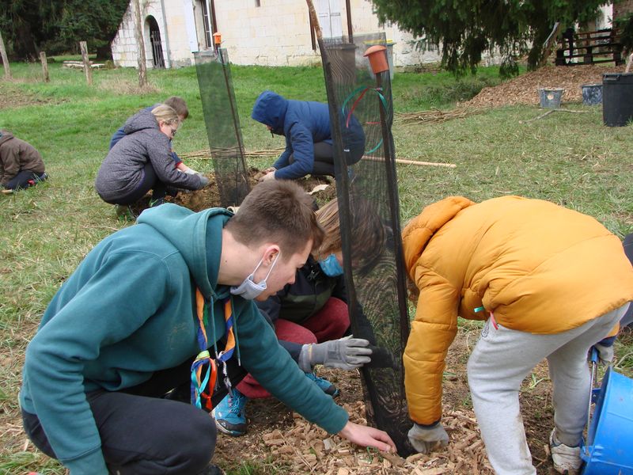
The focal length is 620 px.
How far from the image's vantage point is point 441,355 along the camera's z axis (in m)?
1.96

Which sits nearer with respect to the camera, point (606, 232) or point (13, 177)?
point (606, 232)

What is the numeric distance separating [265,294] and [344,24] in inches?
767

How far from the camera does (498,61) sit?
18547mm

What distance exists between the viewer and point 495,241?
1.83 m

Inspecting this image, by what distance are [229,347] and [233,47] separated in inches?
909

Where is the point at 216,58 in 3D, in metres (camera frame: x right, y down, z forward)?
(-0.89, -1.58, 5.52)

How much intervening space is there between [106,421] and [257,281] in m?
0.57

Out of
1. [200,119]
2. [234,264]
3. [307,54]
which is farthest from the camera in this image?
[307,54]

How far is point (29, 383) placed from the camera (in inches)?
60.3

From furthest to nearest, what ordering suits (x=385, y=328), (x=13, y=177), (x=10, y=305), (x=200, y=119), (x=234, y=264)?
(x=200, y=119)
(x=13, y=177)
(x=10, y=305)
(x=385, y=328)
(x=234, y=264)

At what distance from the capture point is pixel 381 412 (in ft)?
7.73

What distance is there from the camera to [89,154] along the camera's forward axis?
32.4 ft

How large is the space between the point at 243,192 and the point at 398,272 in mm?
3597

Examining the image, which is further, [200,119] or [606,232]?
[200,119]

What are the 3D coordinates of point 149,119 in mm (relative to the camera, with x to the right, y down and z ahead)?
(-1455, -1033, 5438)

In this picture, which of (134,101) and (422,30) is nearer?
(422,30)

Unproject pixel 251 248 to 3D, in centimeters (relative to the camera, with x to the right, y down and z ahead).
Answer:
(-18, 3, 174)

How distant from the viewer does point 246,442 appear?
97.2 inches

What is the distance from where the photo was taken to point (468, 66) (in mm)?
13383

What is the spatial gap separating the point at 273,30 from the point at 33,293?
19940 millimetres

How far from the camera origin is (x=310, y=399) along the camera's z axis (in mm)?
2125

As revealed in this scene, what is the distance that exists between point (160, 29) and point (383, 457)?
86.4ft
